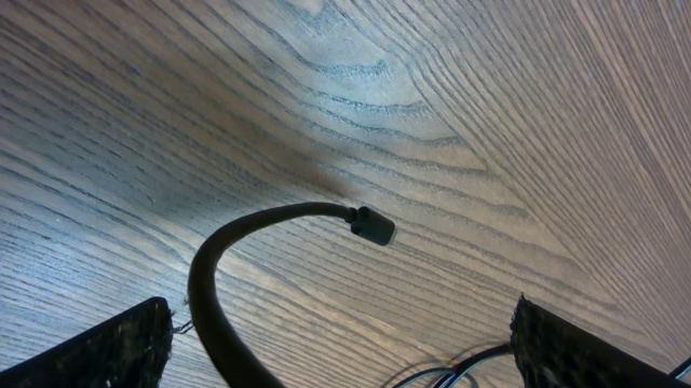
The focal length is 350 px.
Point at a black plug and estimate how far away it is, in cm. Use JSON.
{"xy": [373, 226], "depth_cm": 19.9}
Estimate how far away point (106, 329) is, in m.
0.072
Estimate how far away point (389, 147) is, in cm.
18.7
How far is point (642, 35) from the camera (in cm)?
20.9
